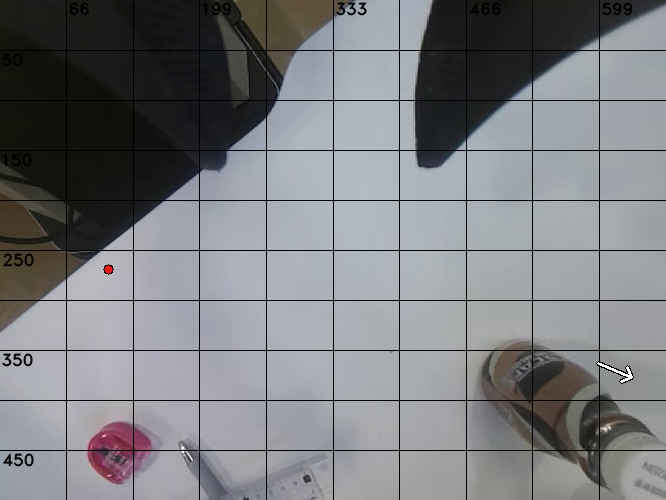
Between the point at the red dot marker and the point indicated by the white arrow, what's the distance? 40.2 cm
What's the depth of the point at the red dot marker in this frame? 38.3 cm
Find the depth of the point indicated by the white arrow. 39.3 cm
